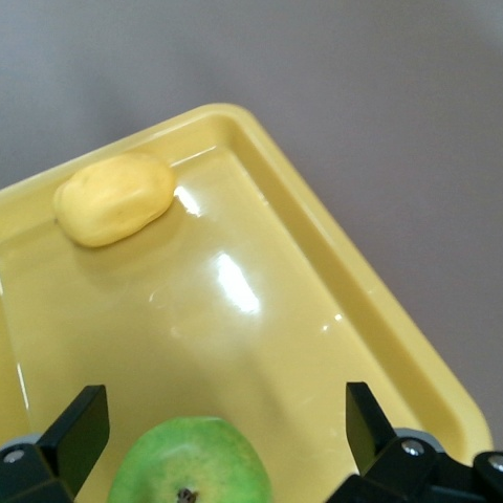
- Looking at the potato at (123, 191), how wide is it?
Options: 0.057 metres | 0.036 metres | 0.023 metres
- 0.057 metres
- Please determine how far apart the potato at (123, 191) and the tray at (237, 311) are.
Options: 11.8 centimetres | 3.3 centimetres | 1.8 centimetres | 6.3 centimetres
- 11.8 centimetres
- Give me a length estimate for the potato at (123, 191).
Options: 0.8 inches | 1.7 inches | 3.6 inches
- 3.6 inches
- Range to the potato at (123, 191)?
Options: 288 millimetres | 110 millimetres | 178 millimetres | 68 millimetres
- 288 millimetres
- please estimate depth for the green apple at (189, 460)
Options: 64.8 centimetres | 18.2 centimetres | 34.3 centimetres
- 18.2 centimetres
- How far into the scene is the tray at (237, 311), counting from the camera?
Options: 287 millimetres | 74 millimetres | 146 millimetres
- 287 millimetres
